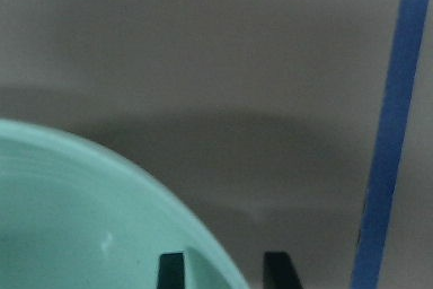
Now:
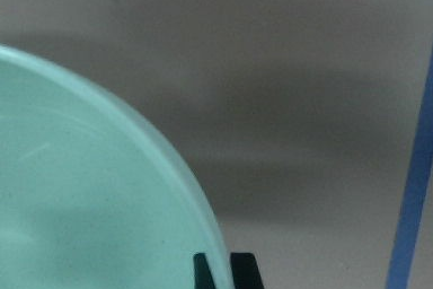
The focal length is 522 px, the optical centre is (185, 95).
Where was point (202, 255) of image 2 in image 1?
on the gripper
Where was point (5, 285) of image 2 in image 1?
out of view
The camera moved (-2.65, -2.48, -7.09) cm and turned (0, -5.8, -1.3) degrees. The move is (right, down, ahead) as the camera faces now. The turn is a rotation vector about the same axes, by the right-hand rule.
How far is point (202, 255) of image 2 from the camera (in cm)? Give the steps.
Same point in image 1: it moves with the camera, so can't triangulate
Estimated depth ~ 15.4 cm
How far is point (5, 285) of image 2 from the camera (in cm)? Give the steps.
Same point in image 1: out of view, so can't triangulate
Estimated depth ~ 19.4 cm
